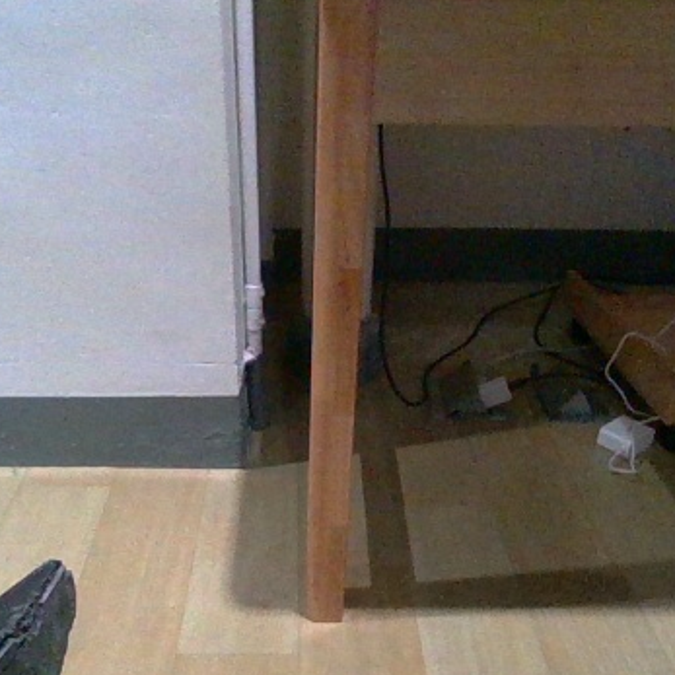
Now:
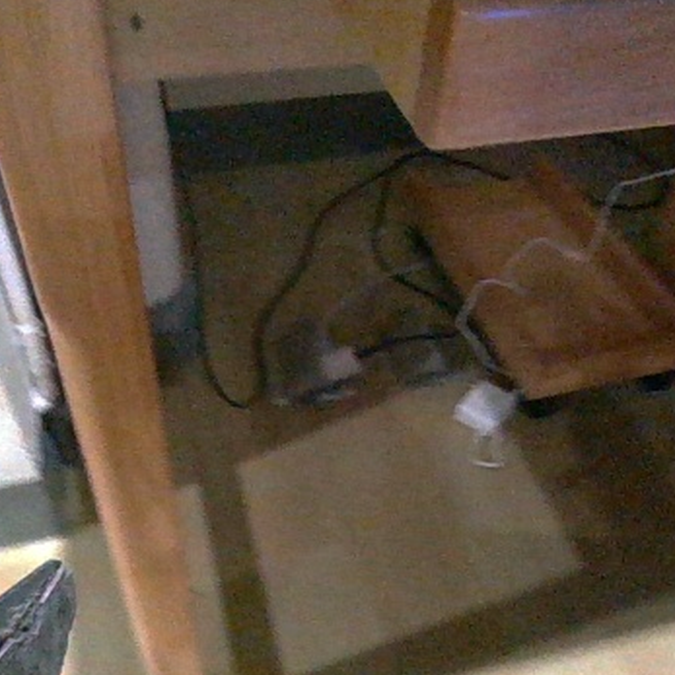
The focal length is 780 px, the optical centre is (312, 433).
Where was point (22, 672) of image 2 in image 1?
on the gripper
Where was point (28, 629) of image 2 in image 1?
on the gripper
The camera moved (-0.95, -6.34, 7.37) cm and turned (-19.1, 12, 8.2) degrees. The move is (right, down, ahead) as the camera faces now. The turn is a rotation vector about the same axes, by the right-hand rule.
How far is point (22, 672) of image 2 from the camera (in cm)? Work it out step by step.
In image 1: it moves with the camera, so can't triangulate
Depth by eye ≈ 8.5 cm
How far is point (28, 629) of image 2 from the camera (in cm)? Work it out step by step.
In image 1: it moves with the camera, so can't triangulate
Depth by eye ≈ 8.5 cm
